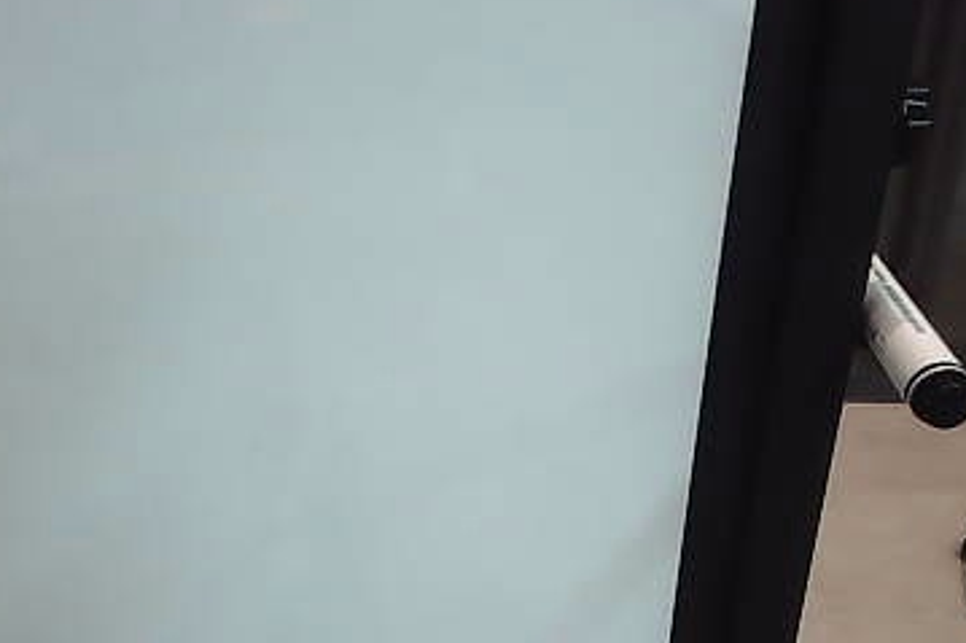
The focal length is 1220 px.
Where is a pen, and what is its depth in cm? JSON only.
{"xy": [910, 348], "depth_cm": 33.0}
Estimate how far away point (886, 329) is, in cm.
33.9
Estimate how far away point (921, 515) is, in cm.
174.6
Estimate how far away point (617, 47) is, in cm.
31.0
